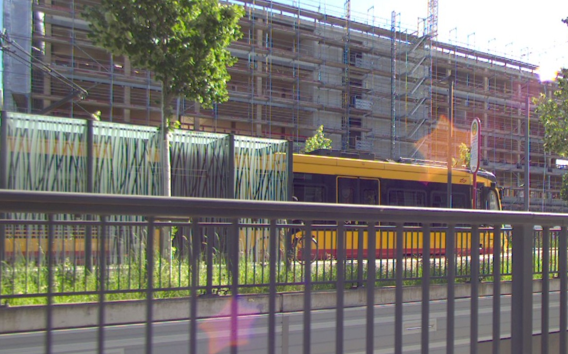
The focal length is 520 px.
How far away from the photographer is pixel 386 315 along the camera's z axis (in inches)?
319

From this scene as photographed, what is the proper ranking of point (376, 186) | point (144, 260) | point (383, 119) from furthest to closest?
1. point (383, 119)
2. point (376, 186)
3. point (144, 260)

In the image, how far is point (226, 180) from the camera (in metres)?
10.2

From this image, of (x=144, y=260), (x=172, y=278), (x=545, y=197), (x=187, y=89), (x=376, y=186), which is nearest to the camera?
(x=172, y=278)

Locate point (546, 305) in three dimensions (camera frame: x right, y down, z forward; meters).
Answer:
(5.29, 2.48, 9.67)

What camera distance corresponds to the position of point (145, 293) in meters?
7.55

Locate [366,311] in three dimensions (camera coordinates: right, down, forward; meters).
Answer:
(1.33, 2.09, 8.11)

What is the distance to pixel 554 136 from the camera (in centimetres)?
1242

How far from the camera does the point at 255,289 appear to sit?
7670 millimetres

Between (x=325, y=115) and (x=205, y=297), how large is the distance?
4375 cm

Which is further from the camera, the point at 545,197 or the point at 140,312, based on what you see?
the point at 545,197

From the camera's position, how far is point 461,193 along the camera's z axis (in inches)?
672

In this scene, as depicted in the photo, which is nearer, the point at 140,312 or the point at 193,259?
the point at 140,312

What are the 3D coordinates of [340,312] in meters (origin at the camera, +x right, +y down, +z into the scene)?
(0.88, 2.04, 7.97)

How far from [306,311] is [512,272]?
588 centimetres

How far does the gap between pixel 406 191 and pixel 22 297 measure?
14244 millimetres

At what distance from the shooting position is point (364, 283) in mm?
8379

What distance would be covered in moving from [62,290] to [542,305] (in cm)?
849

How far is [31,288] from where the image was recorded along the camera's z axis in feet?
23.2

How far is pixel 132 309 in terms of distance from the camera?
6.91 meters

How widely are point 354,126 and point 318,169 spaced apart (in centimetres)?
3580

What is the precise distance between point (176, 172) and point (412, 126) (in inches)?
1845

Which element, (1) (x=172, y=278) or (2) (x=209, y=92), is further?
(2) (x=209, y=92)
